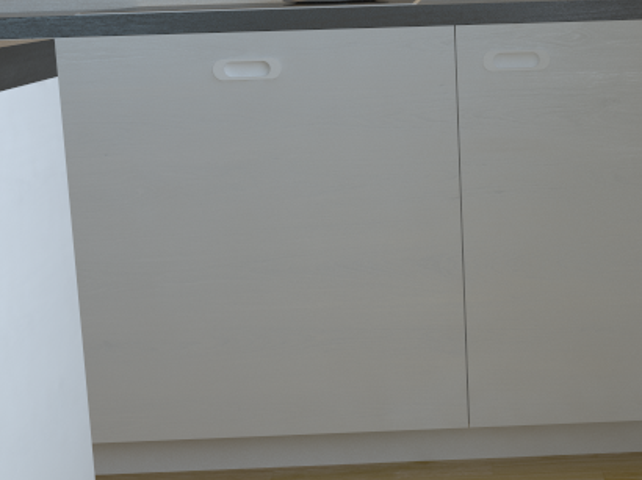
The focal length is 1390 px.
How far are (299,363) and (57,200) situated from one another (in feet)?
4.46

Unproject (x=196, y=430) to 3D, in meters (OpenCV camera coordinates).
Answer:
(-0.25, 0.39, 2.85)

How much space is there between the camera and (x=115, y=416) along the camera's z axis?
9.37 feet

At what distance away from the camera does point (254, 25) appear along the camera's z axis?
8.82ft

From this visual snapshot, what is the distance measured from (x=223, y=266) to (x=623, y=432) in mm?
903

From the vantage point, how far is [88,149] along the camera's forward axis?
2.76m

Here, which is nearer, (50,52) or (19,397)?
(19,397)

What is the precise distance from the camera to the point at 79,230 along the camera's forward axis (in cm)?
279

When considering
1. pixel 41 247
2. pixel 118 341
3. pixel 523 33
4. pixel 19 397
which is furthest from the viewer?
pixel 118 341

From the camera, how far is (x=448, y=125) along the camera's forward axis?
269 centimetres

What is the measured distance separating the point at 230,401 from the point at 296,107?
609 mm

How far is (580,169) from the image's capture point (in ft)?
8.80

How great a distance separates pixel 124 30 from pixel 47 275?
133 centimetres

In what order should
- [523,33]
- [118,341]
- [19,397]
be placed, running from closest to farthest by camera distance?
[19,397] → [523,33] → [118,341]

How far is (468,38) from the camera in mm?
2654

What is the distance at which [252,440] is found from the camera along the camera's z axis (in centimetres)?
294

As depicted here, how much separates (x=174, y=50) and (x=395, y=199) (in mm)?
507

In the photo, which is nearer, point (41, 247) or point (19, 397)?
point (19, 397)

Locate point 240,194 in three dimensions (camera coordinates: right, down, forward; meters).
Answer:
(-0.15, -0.09, 2.75)

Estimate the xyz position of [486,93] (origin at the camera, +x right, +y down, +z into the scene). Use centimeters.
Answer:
(32, -29, 267)

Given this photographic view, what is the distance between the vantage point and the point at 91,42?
2.72 metres

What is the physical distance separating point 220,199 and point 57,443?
1327 mm
